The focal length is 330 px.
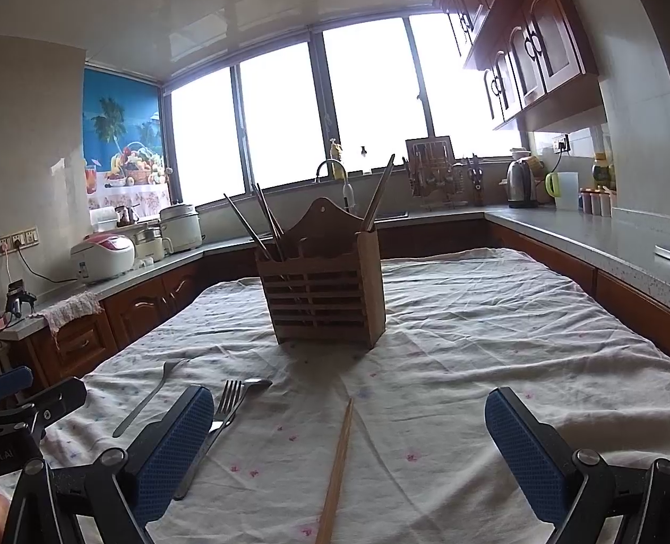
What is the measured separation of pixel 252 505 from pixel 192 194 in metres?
2.659

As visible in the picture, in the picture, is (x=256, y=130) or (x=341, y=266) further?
(x=256, y=130)

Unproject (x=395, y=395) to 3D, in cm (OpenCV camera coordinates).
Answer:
(5.6, 11.3, 28.2)

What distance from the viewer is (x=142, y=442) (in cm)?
6.7

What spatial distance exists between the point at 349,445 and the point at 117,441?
23.8 centimetres

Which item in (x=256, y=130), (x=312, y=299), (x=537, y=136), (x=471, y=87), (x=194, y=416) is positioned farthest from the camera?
(x=256, y=130)

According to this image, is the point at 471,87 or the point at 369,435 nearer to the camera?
the point at 369,435

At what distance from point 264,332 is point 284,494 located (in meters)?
0.321

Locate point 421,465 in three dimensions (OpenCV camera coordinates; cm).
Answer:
(5.9, 13.2, 18.9)

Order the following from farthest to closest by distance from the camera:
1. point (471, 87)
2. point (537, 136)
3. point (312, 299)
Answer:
1. point (471, 87)
2. point (537, 136)
3. point (312, 299)

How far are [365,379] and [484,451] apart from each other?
15.2 centimetres

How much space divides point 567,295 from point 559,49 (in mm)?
955

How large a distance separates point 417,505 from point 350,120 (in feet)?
7.416

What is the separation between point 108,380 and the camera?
38.2 centimetres

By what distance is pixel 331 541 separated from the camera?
0.461 ft

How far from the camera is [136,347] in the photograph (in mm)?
509

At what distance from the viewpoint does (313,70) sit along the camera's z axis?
203.9 centimetres

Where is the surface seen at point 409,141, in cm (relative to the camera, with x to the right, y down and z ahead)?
(42.3, -75.9, 175.6)

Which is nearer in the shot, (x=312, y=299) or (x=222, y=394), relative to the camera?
(x=222, y=394)

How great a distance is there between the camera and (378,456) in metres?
0.208

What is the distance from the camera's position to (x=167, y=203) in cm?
235.0

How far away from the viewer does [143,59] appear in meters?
1.726

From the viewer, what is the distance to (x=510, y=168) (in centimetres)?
133.9
